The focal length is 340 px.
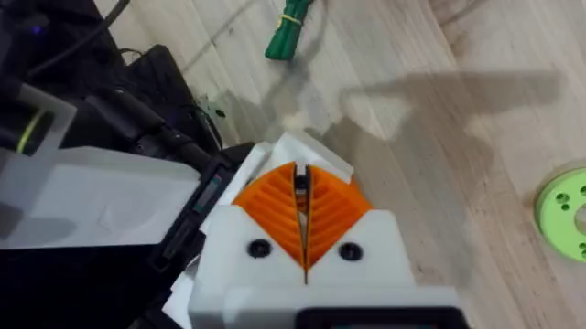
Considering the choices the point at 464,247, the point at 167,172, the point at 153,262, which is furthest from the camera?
the point at 464,247

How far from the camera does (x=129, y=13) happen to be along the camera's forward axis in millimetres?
436

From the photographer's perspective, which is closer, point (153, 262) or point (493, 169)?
point (153, 262)

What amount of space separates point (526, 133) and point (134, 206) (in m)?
0.342

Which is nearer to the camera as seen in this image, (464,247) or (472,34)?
(472,34)

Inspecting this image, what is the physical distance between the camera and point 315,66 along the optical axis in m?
0.371

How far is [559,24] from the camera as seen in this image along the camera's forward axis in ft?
0.969

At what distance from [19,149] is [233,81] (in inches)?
11.77

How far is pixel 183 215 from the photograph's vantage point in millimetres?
216

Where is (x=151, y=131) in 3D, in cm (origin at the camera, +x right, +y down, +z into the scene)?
(-10.2, -2.0, 23.4)

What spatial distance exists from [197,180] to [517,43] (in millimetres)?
308

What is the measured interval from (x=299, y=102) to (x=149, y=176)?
9.03 inches

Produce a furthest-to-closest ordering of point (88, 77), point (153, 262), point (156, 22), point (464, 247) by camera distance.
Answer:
point (88, 77), point (156, 22), point (464, 247), point (153, 262)

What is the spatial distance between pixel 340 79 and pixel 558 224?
25.1cm

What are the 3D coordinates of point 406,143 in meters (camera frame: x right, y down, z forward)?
(0.117, -0.018, 0.356)

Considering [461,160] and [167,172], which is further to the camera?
[461,160]

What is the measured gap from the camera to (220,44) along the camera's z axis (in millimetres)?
403

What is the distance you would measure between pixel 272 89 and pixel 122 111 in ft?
0.627

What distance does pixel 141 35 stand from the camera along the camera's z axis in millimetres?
436

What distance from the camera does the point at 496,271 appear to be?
35.4cm

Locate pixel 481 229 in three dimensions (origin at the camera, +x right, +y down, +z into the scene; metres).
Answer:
(0.193, 0.074, 0.350)

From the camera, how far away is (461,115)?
335mm

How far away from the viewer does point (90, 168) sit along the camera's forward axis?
0.528 ft
